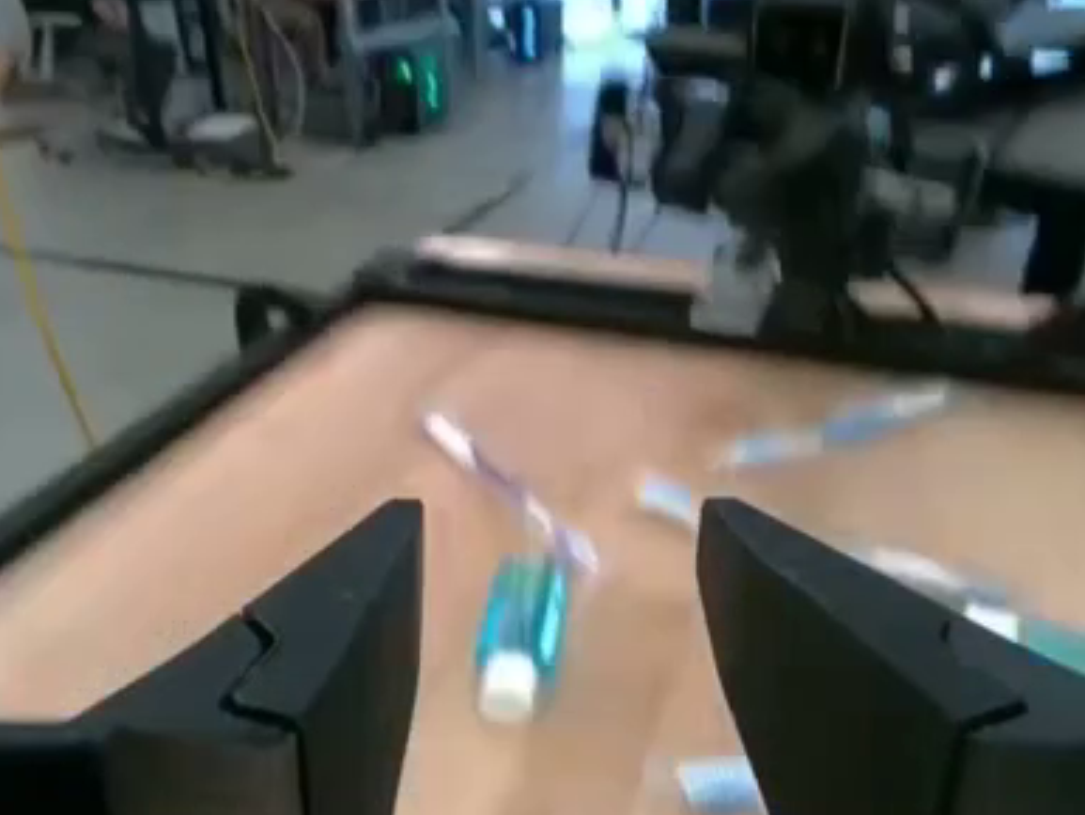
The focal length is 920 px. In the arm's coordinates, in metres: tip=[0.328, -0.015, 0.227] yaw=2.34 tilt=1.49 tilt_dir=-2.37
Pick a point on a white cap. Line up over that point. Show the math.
White cap: pixel (511, 675)
Going straight down, the gripper lands: below the image
Gap right in the image ~ 0.002 m
Gap up in the image ~ 0.204 m
Image right, in the arm's axes = (cos(yaw), sin(yaw)) = (cos(2.34), sin(2.34)) = (-0.696, 0.718)
Image up, in the arm's axes = (-sin(yaw), cos(yaw)) = (-0.718, -0.696)
Move = gap right * image right + gap up * image up = 0.002 * (-0.696, 0.718) + 0.204 * (-0.718, -0.696) = (-0.148, -0.141) m
New position = tip + move = (0.328, -0.015) + (-0.148, -0.141) = (0.180, -0.156) m
Length of the move = sqrt((-0.148)**2 + (-0.141)**2) = 0.204 m
Lined up before the move (within 0.02 m)? 0.204 >= 0.02, so no
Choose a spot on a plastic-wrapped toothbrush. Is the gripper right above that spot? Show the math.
Plastic-wrapped toothbrush: pixel (567, 542)
Going straight down, the gripper lands: below the image
Gap right in the image ~ 0.037 m
Gap up in the image ~ 0.315 m
Image right, in the arm's axes = (cos(yaw), sin(yaw)) = (cos(2.34), sin(2.34)) = (-0.696, 0.718)
Image up, in the arm's axes = (-sin(yaw), cos(yaw)) = (-0.718, -0.696)
Move = gap right * image right + gap up * image up = 0.037 * (-0.696, 0.718) + 0.315 * (-0.718, -0.696) = (-0.252, -0.193) m
New position = tip + move = (0.328, -0.015) + (-0.252, -0.193) = (0.076, -0.208) m
Length of the move = sqrt((-0.252)**2 + (-0.193)**2) = 0.317 m
Lined up (within 0.02 m)? 0.317 >= 0.02, so no
